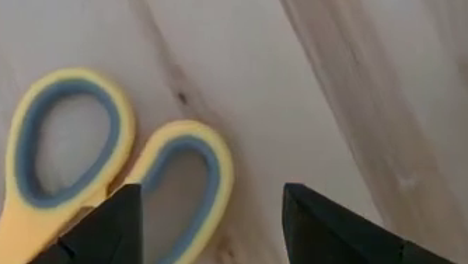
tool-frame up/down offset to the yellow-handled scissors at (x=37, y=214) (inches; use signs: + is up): -0.8
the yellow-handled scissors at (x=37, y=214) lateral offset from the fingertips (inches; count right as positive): -2.1
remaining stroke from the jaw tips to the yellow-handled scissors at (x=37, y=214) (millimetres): 26
